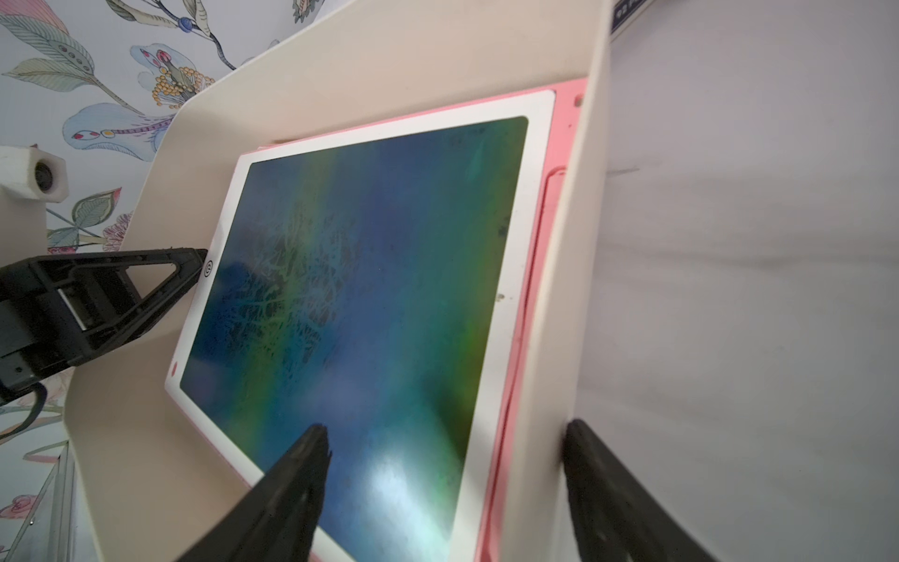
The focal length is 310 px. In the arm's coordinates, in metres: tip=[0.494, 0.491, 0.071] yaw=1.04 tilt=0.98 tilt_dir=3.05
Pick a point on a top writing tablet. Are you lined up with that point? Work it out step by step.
Top writing tablet: pixel (364, 267)
Spot straight below the gripper: (471, 443)
Offset right in the picture: about -0.050 m
Offset up in the picture: about 0.070 m
Picture right, in the arm's axes = (cos(yaw), sin(yaw)) = (cos(1.04), sin(1.04)) = (0.506, 0.862)
Picture up, in the arm's axes = (-sin(yaw), cos(yaw)) = (-0.862, 0.506)
Move = offset right * picture right + offset up * picture up = -0.050 * (0.506, 0.862) + 0.070 * (-0.862, 0.506) = (-0.086, -0.008) m
Goal = tip + move = (0.494, 0.491) + (-0.086, -0.008) = (0.408, 0.483) m
Distance to move = sqrt((-0.086)^2 + (-0.008)^2) = 0.086 m
Lined up (within 0.02 m)? 0.086 >= 0.02, so no
